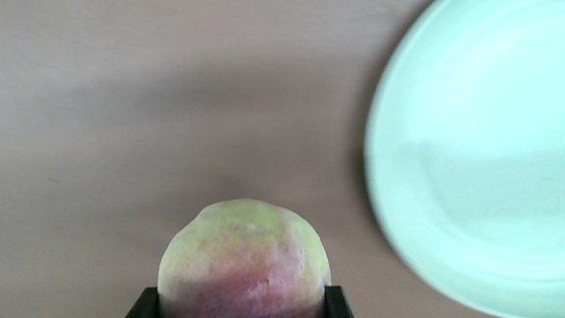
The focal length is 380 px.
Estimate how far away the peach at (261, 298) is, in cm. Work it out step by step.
Actual size ≈ 5.9 cm
Edges: (160, 298), (323, 298)
Apparent size = 323 - 160 = 163 px
Depth = focal length × actual size / apparent size = 380 × 5.9 / 163 = 13.8 cm
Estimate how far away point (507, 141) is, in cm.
23.2
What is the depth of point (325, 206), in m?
0.26
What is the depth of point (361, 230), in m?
0.26
